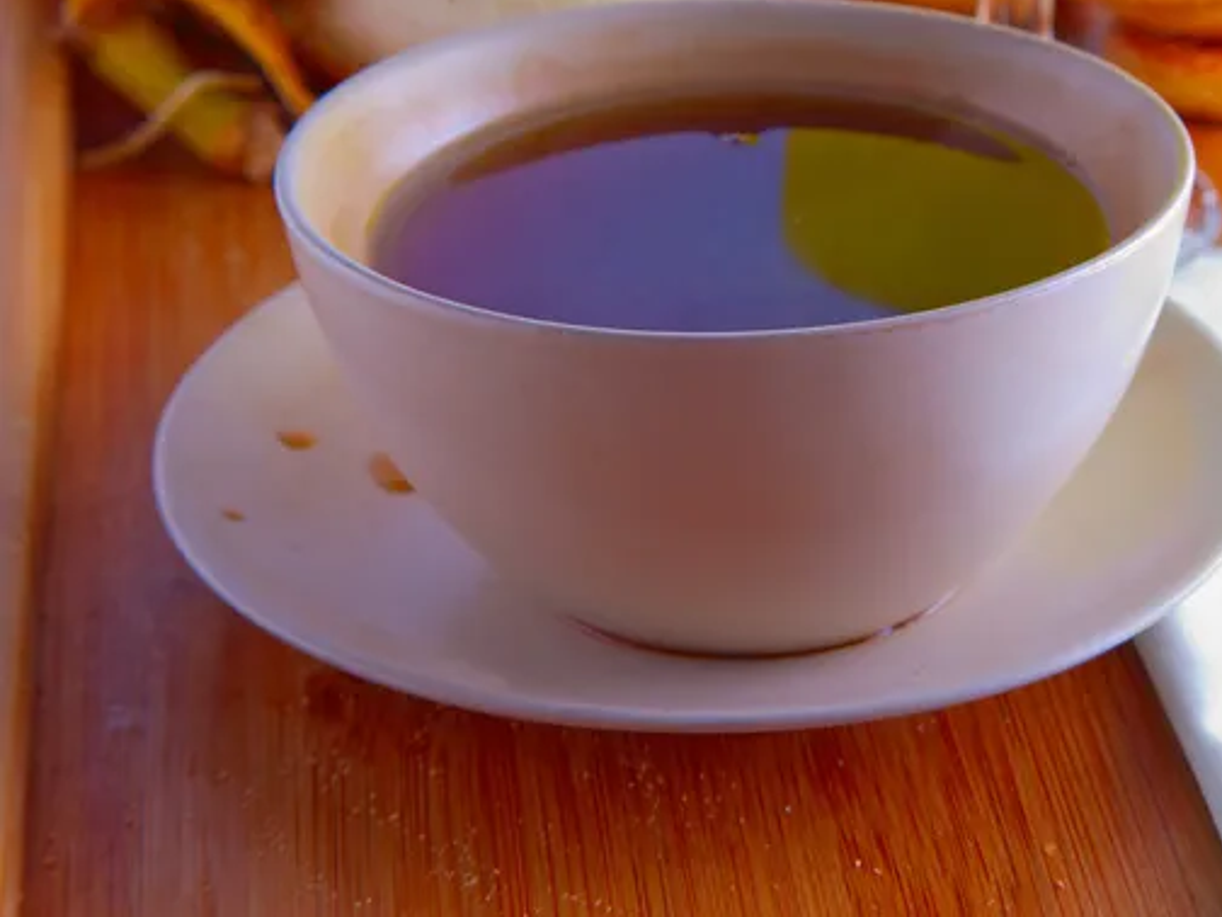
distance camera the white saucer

Around 29.1 cm

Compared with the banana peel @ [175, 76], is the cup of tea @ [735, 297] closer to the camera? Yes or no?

Yes

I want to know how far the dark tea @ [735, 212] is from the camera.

Around 33.1 cm

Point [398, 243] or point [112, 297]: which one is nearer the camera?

Point [398, 243]

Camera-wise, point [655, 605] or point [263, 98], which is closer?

Point [655, 605]

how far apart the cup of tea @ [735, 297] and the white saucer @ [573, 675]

Around 5.1 cm

